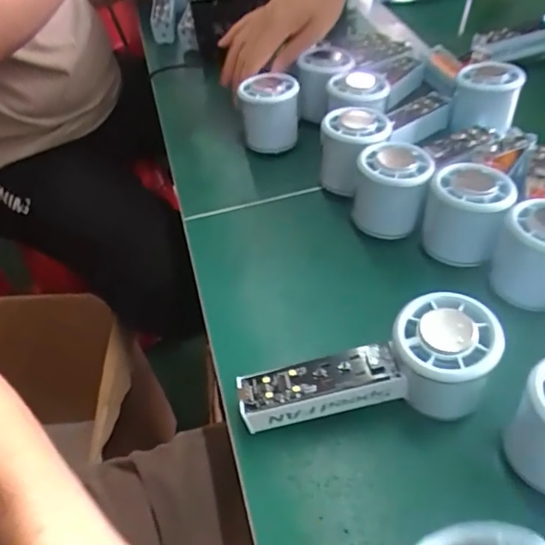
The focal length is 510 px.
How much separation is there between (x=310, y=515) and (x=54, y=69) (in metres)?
0.653

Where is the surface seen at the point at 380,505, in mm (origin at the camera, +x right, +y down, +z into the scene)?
(60, 130, 286)

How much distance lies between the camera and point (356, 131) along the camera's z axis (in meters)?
0.414

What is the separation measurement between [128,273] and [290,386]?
449 millimetres

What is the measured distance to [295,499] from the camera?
0.296 metres

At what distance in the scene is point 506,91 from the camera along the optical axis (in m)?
0.448

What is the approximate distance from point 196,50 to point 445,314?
47.4 cm

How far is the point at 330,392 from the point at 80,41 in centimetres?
65.3

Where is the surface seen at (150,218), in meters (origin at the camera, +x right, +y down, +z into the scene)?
(-0.167, -0.075, 0.705)

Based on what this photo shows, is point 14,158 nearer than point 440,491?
No

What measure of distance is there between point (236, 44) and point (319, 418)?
41.8 cm

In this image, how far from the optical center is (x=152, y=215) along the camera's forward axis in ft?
2.317

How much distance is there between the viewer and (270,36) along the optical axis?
18.35 inches

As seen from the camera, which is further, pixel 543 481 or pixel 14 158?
pixel 14 158

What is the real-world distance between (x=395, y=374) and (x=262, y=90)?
29.9 centimetres

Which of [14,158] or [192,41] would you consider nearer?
[192,41]

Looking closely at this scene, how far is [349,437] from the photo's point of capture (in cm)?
31.0

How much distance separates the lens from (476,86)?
463 mm

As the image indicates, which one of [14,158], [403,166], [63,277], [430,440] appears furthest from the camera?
[63,277]

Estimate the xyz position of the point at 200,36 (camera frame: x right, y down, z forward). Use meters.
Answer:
(-0.084, -0.278, 0.605)

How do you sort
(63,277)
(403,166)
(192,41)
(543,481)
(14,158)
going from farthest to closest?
(63,277)
(14,158)
(192,41)
(403,166)
(543,481)

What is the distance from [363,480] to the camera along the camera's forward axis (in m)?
0.295

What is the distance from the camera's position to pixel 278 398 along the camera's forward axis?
29.6cm
